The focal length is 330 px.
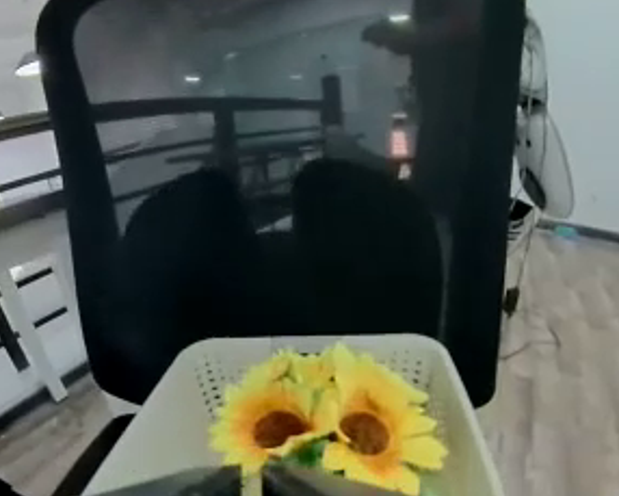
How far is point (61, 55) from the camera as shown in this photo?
28.9 cm

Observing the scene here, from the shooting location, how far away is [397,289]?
0.300 metres

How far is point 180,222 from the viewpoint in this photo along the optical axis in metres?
0.307

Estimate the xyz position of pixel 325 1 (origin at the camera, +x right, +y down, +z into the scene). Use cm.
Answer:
(2.2, -22.7, 27.5)

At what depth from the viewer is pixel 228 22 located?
0.283 meters

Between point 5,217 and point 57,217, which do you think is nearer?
point 5,217

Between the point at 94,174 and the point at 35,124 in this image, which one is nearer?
the point at 94,174

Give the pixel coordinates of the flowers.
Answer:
(330, 419)

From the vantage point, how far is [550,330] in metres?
1.298

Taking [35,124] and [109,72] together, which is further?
[35,124]

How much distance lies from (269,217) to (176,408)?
198 mm

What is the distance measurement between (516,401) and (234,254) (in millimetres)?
1104

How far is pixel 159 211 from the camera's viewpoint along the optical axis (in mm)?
307

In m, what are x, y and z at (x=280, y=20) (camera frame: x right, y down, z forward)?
(-0.020, -0.212, 0.280)

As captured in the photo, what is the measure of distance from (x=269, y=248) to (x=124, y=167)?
6.84 inches

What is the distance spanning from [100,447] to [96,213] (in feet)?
0.943

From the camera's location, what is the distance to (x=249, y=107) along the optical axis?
0.958ft

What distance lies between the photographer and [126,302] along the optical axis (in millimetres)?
319
